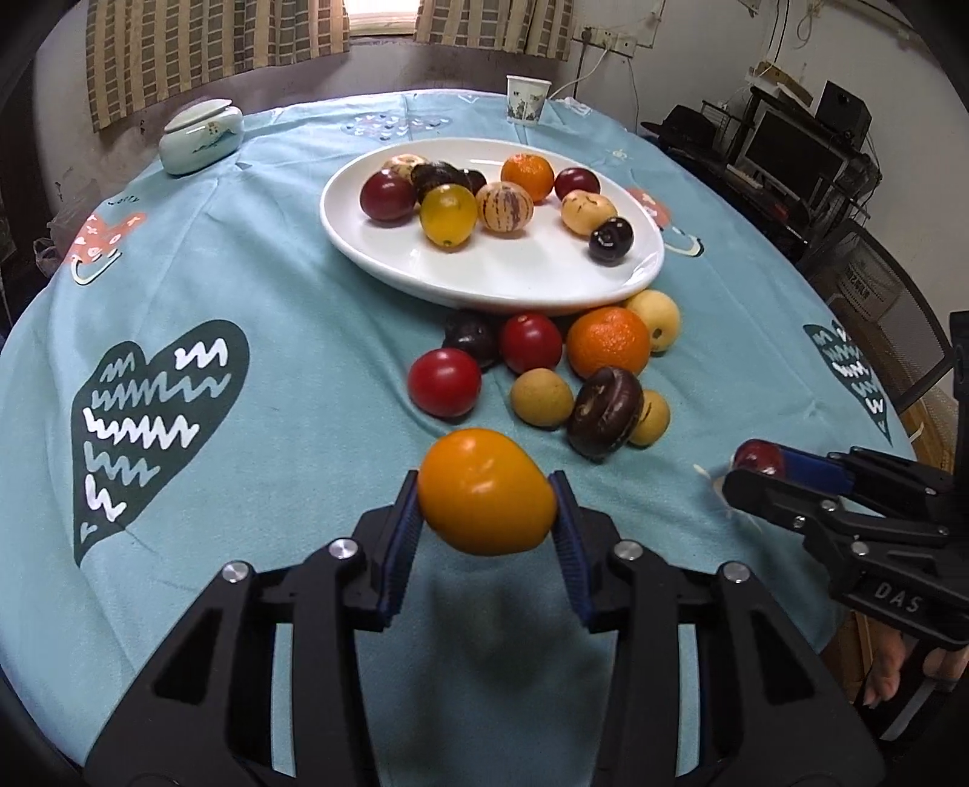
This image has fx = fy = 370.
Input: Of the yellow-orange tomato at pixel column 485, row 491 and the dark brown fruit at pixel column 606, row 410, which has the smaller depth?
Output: The yellow-orange tomato sits closer.
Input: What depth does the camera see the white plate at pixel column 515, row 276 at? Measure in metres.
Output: About 0.232 metres.
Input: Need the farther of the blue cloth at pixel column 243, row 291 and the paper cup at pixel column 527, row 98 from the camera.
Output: The paper cup is further.
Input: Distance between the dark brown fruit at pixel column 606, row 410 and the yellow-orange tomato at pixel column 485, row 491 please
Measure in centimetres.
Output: About 7.4 centimetres, straight-line.
